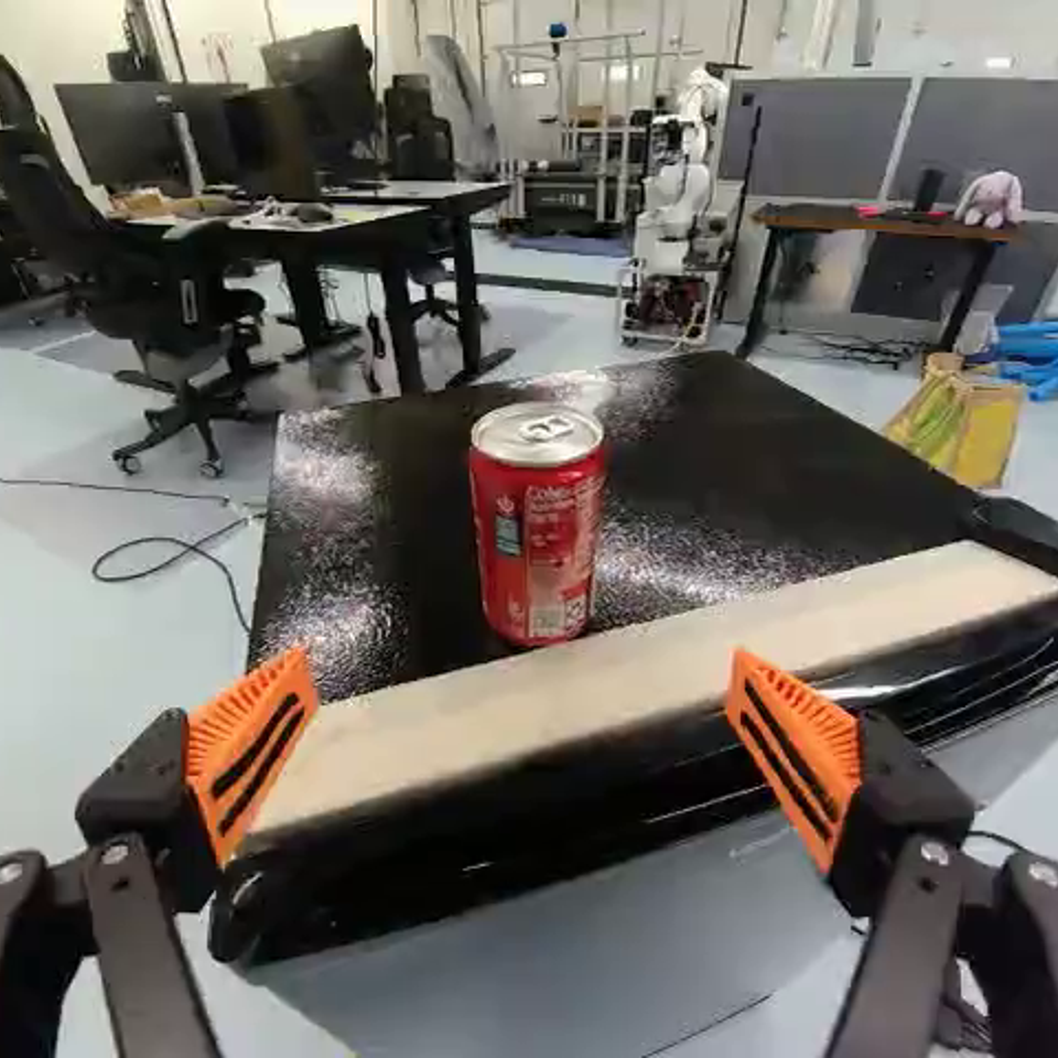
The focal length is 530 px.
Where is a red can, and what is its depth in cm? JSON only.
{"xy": [534, 452], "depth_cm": 20.4}
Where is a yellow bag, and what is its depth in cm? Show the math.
Location: (955, 424)
Opposite edges: (914, 395), (1010, 443)
Size in the image = √((1010 - 914)² + (443 - 395)²) = 107 px
Actual size ≈ 38.5 cm
Depth = focal length · actual size / size in the image = 530 · 38.5 / 107 = 190.7 cm
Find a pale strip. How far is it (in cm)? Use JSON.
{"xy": [413, 737], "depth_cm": 22.2}
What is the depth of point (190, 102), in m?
1.928
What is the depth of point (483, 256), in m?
4.998
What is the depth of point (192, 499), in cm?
180.8
